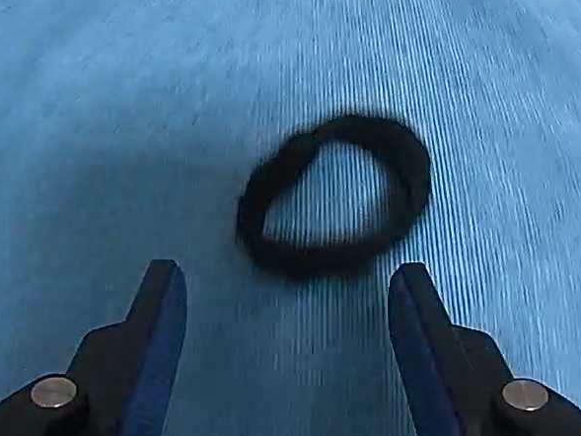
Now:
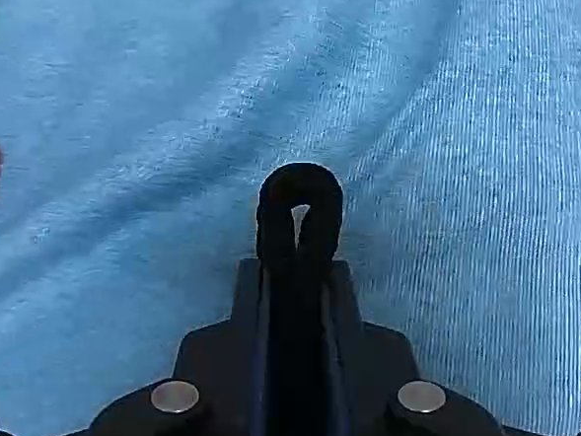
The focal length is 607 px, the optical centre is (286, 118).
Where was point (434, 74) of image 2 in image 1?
out of view
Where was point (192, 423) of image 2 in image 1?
on the gripper
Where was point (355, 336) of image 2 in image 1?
on the gripper
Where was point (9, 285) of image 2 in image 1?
out of view
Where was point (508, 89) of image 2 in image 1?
out of view
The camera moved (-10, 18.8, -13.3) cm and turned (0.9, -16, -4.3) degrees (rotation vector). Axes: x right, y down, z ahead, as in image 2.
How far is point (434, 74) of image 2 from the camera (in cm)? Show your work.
Same point in image 1: out of view, so can't triangulate
Estimated depth ≈ 20.3 cm
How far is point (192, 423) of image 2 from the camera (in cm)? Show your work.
Same point in image 1: it moves with the camera, so can't triangulate
Estimated depth ≈ 7.2 cm
